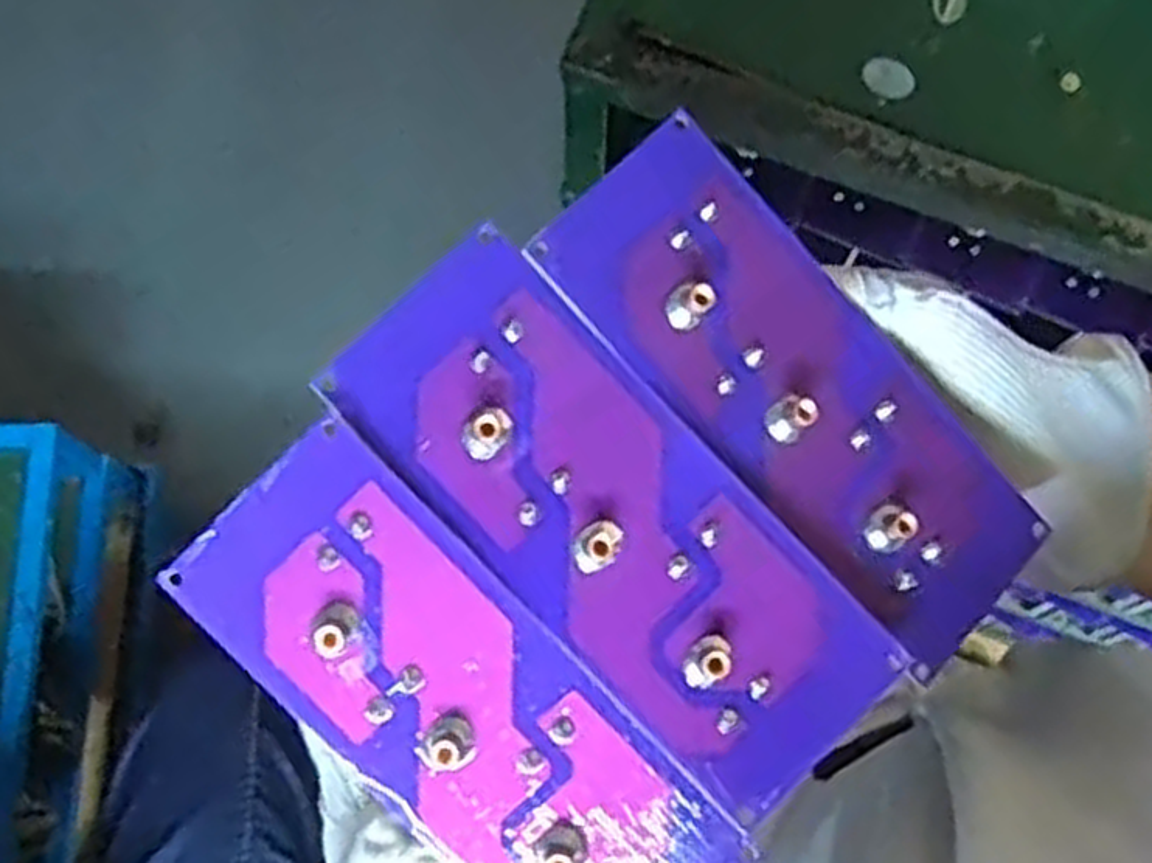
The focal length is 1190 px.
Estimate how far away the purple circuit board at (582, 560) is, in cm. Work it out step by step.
Opposite edges: (403, 298), (832, 746)
Real span: about 13.7 cm
Apparent span = sqrt((832 - 403)^2 + (746 - 298)^2) = 620 px
Depth = focal length * real span / apparent span = 1190 * 13.7 / 620 = 26.3 cm
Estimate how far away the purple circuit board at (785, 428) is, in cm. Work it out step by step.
Opposite edges: (601, 178), (987, 612)
Real span: about 13.6 cm
Apparent span = sqrt((987 - 601)^2 + (612 - 178)^2) = 581 px
Depth = focal length * real span / apparent span = 1190 * 13.6 / 581 = 27.9 cm
